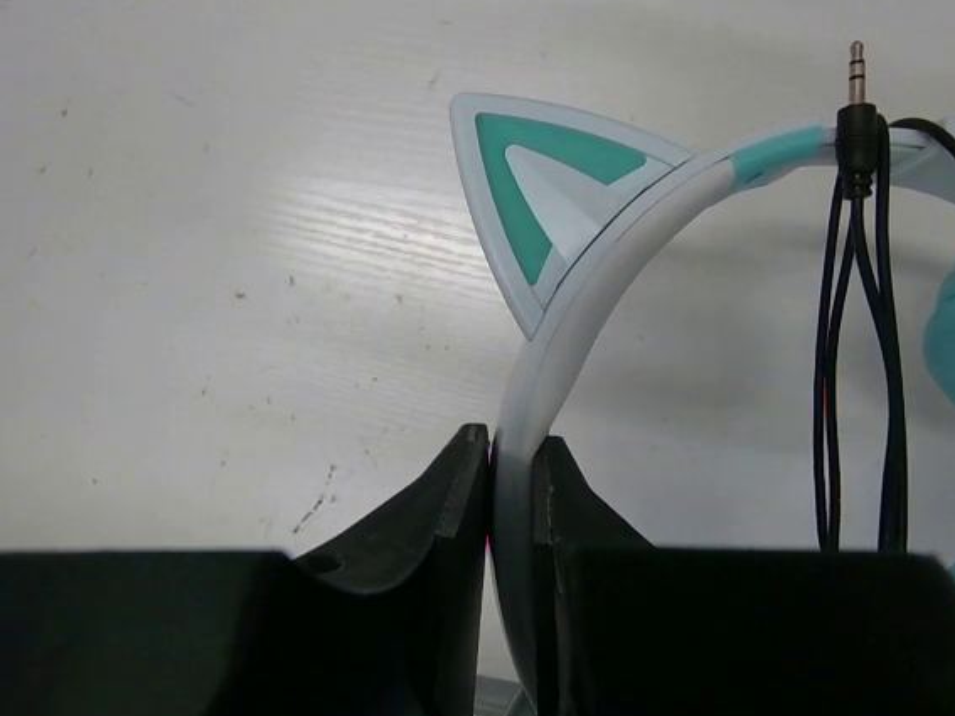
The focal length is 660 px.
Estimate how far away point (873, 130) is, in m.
0.138
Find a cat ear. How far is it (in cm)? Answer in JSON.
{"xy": [548, 170], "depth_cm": 13.4}
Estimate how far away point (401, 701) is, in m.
0.061
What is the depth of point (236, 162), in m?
0.302
